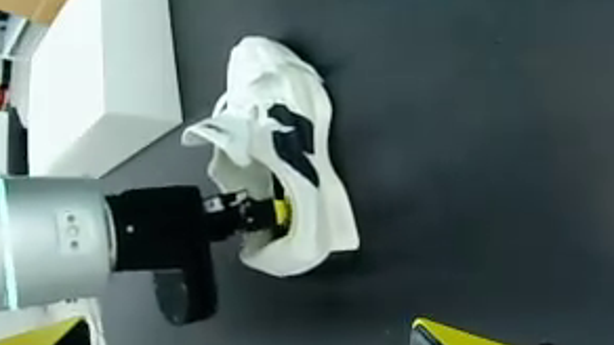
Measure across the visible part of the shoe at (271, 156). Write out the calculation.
True span ≈ 13.5 cm
Opposite edges: (215, 182), (328, 130)
Span in pixels = √((328 - 215)² + (182 - 130)²) = 124 px
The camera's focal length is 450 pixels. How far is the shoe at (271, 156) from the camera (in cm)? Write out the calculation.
Depth = focal length × true span / span in pixels = 450 × 13.5 / 124 = 49.0 cm
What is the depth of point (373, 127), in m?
0.455
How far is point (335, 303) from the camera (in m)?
0.476
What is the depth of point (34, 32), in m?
3.966
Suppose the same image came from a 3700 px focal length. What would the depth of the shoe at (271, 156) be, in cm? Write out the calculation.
Depth = focal length × true span / span in pixels = 3700 × 13.5 / 124 = 402.8 cm
